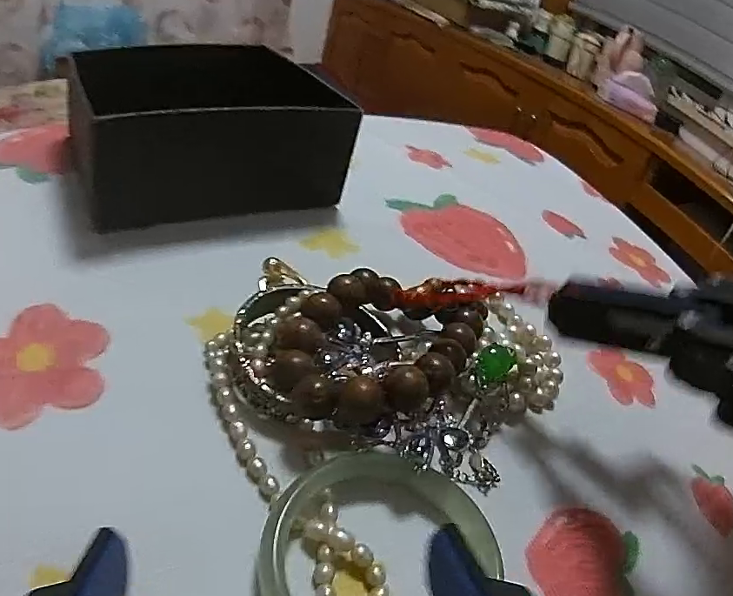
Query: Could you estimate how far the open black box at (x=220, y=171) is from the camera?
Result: 23.2cm.
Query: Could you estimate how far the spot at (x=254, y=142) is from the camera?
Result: 23.1cm.
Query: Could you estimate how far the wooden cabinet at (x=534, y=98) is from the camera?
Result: 143.5cm.
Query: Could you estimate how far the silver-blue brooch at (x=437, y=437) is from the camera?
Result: 15.4cm.
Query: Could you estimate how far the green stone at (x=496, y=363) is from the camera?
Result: 19.1cm.
